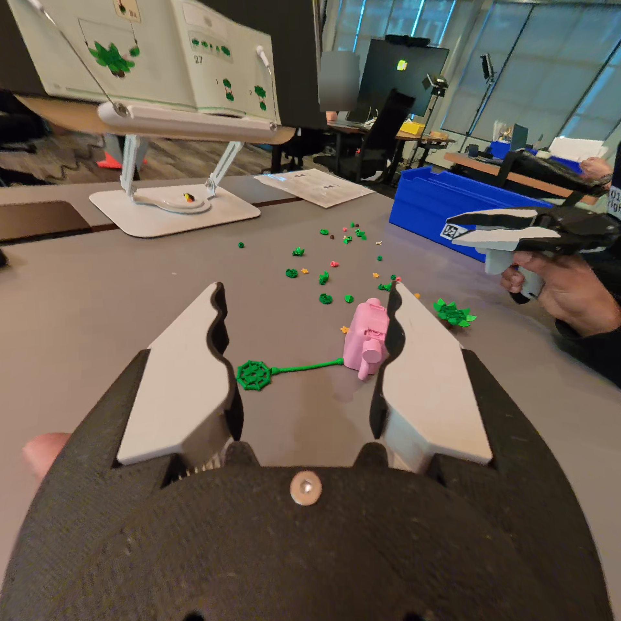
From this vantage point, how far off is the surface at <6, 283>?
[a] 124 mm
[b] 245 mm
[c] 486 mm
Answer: b
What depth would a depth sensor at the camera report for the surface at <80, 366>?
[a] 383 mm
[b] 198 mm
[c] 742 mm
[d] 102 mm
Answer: b
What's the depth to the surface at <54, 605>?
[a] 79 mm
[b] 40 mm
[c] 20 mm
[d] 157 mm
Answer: b
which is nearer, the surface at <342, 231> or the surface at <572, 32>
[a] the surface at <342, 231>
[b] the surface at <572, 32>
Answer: a
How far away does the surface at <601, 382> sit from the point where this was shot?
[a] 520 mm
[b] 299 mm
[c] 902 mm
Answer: b
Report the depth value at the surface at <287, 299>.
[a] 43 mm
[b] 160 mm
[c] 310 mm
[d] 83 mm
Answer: c
